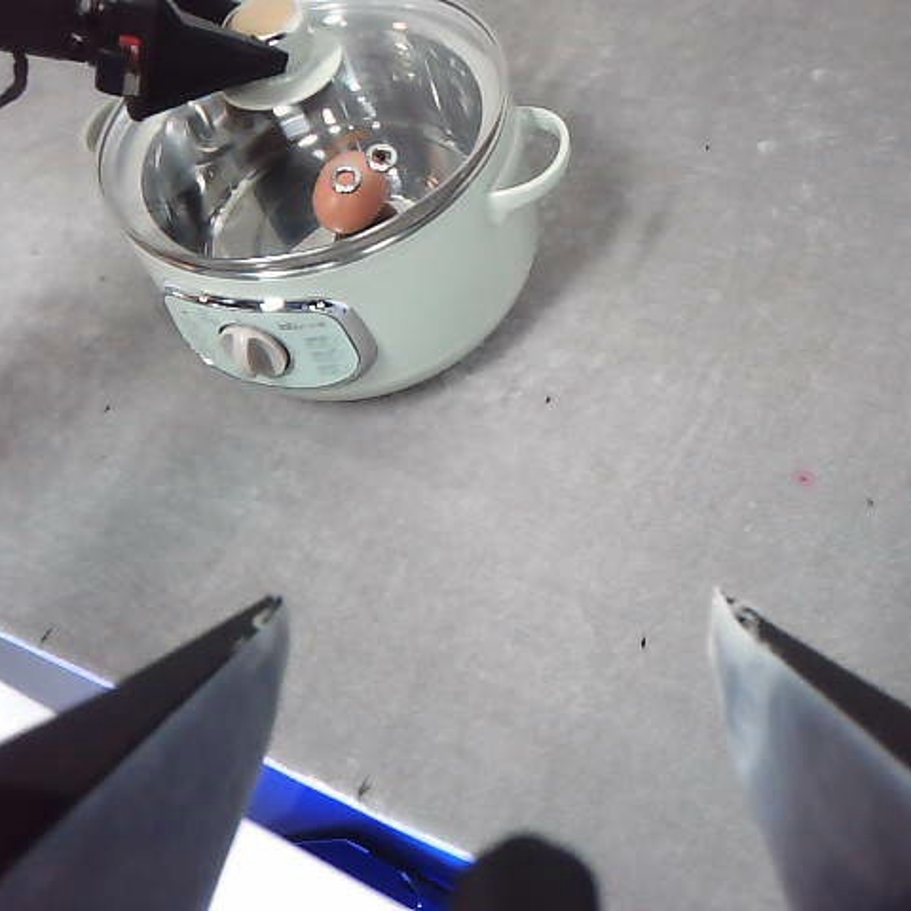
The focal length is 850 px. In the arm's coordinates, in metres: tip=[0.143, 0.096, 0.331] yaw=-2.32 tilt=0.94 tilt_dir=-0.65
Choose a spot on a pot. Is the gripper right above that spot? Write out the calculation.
Pot: at (443, 285)
Where the gripper would land: (593, 867)
Error right in the picture ≈ -0.067 m
Error up in the picture ≈ 0.278 m
Picture right, in the arm's axes = (cos(yaw), sin(yaw)) = (cos(-2.32), sin(-2.32)) = (-0.681, -0.732)
Picture up, in the arm's axes = (-sin(yaw), cos(yaw)) = (0.732, -0.681)
Move = error right × picture right + error up × picture up = -0.067 × (-0.681, -0.732) + 0.278 × (0.732, -0.681) = (0.249, -0.140) m
Goal = tip + move = (0.143, 0.096) + (0.249, -0.140) = (0.392, -0.044) m
Length of the move = √(0.249² + (-0.140)²) = 0.286 m
Lined up (within 0.02 m)? 0.286 ≥ 0.02, so no
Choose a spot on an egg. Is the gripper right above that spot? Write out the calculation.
Egg: at (344, 196)
Where the gripper would land: (593, 867)
Error right in the picture ≈ -0.133 m
Error up in the picture ≈ 0.361 m
Picture right, in the arm's axes = (cos(yaw), sin(yaw)) = (cos(-2.32), sin(-2.32)) = (-0.681, -0.732)
Picture up, in the arm's axes = (-sin(yaw), cos(yaw)) = (0.732, -0.681)
Move = error right × picture right + error up × picture up = -0.133 × (-0.681, -0.732) + 0.361 × (0.732, -0.681) = (0.355, -0.148) m
Goal = tip + move = (0.143, 0.096) + (0.355, -0.148) = (0.498, -0.052) m
Length of the move = √(0.355² + (-0.148)²) = 0.385 m
Lined up (within 0.02 m)? 0.385 ≥ 0.02, so no
